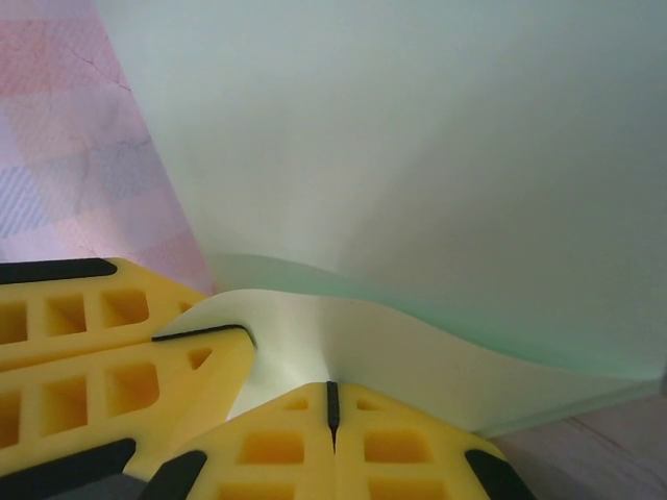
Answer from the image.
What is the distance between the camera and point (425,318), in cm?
6.7 cm
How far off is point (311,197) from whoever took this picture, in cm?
7.4 cm
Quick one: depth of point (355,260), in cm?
7.3 cm
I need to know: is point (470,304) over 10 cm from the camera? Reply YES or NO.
NO
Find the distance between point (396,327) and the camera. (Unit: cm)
7.1 cm
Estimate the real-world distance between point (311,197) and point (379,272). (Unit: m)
0.018 m
